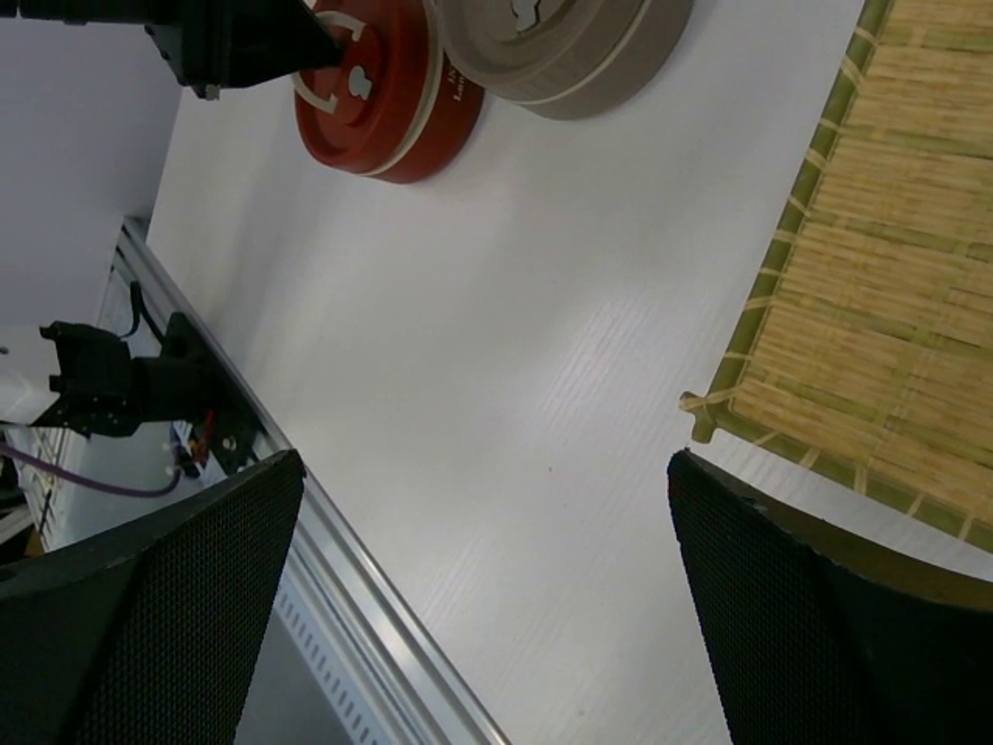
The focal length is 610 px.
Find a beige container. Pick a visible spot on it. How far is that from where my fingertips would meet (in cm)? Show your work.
Where the fingertips would meet: at (481, 460), depth ~ 14.9 cm
Beige container: at (563, 58), depth ~ 26.5 cm
Ahead = object depth - fingertip depth = 26.5 - 14.9 = 11.6 cm
Right of the fingertips ~ 3.3 cm
Down from the fingertips ~ -16.0 cm
Total distance = sqrt(ahead**2 + right**2 + down**2) = sqrt(11.6**2 + 3.3**2 + (-16.0)**2) = 20.0 cm
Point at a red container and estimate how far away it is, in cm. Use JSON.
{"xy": [388, 115], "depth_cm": 34.1}
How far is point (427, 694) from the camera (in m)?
0.408
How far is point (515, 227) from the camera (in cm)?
36.0
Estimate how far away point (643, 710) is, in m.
0.308
